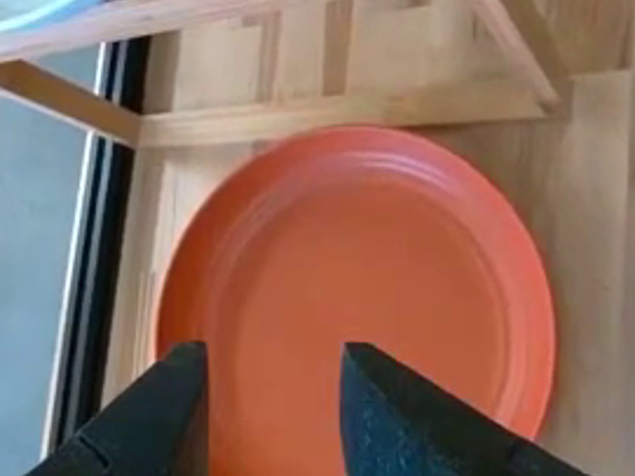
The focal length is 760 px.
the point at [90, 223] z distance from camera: 18 in
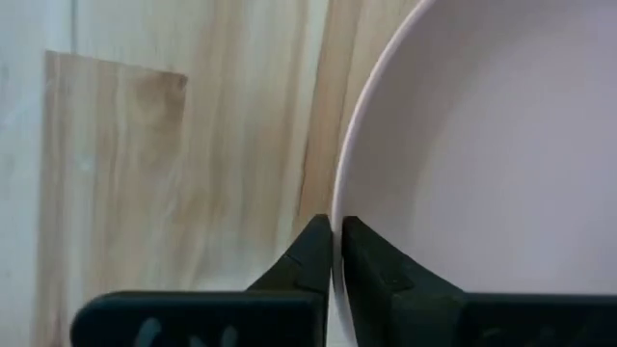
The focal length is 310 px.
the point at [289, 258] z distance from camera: 3 in
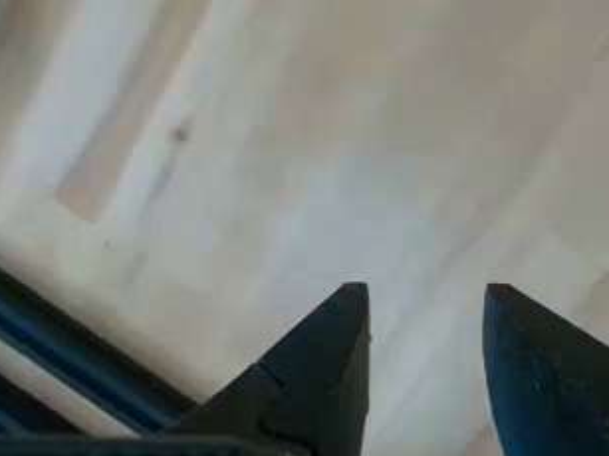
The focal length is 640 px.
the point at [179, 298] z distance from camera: 13 in
